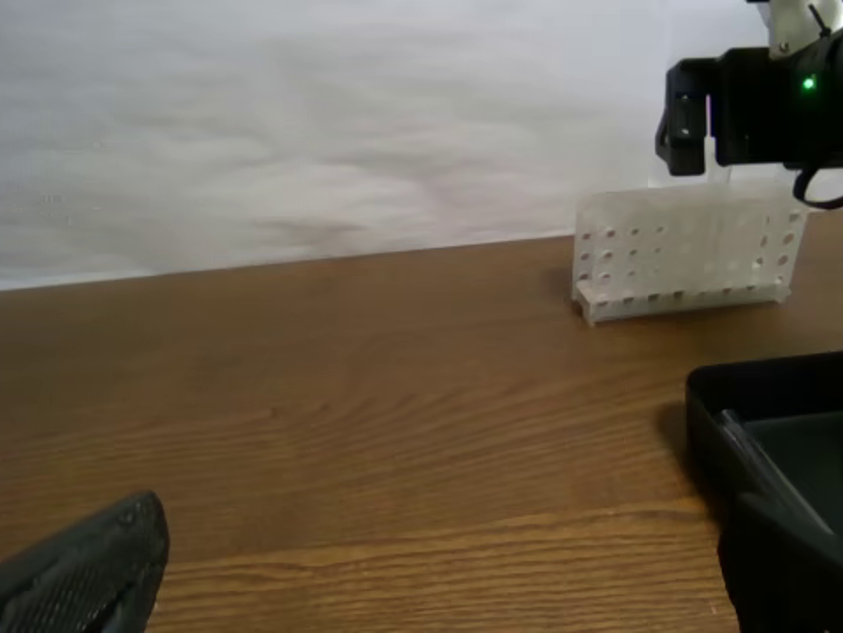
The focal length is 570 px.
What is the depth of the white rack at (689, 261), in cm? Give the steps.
True size ≈ 18.5 cm
Edge pixels: (574, 259), (804, 231)
Size in pixels = sqrt((804 - 574)^2 + (259 - 231)^2) = 232 px
Distance = focal length * true size / size in pixels = 570 * 18.5 / 232 = 45.5 cm
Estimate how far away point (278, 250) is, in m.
0.620
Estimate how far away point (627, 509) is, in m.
0.310
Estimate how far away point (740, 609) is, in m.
0.090
